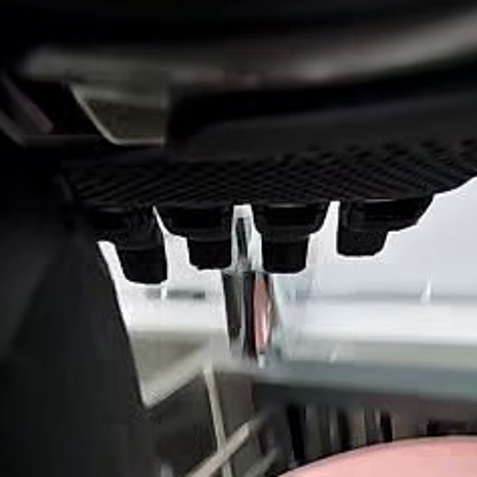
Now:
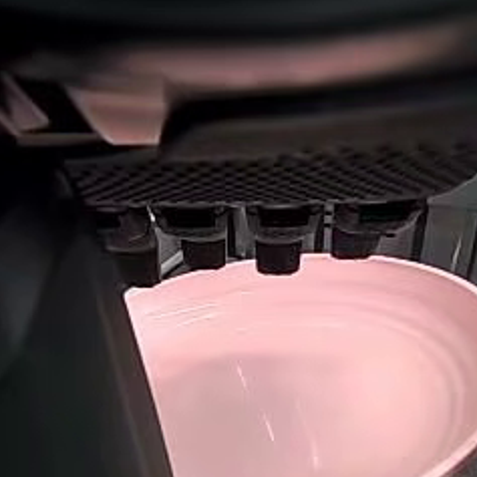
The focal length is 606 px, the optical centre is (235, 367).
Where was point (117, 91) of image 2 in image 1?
on the gripper
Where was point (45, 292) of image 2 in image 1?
on the gripper
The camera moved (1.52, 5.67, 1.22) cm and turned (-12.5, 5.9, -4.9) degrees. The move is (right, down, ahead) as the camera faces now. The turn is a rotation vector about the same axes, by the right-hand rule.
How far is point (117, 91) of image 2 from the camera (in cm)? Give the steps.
Same point in image 1: it moves with the camera, so can't triangulate
Depth by eye ≈ 5.1 cm
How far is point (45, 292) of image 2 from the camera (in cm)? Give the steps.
Same point in image 1: it moves with the camera, so can't triangulate
Depth by eye ≈ 5.8 cm
